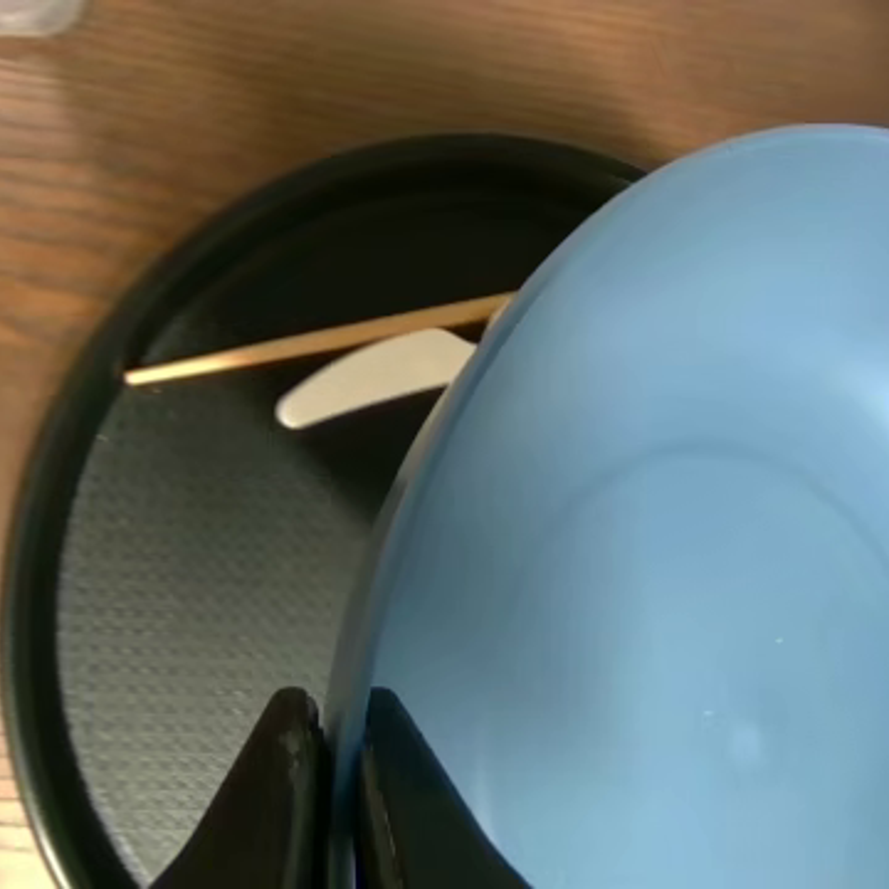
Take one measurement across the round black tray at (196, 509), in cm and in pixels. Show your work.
True size ≈ 27.7 cm
Opposite edges: (28, 811), (438, 135)
Apparent size = sqrt((438 - 28)^2 + (811 - 135)^2) = 791 px
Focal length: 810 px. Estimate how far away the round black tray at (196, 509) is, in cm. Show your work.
Distance from the camera = focal length * true size / apparent size = 810 * 27.7 / 791 = 28.4 cm
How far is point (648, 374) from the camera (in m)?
0.138
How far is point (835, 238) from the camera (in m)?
0.137
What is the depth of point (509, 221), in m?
0.327
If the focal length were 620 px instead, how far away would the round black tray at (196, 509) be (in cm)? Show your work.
Distance from the camera = focal length * true size / apparent size = 620 * 27.7 / 791 = 21.7 cm
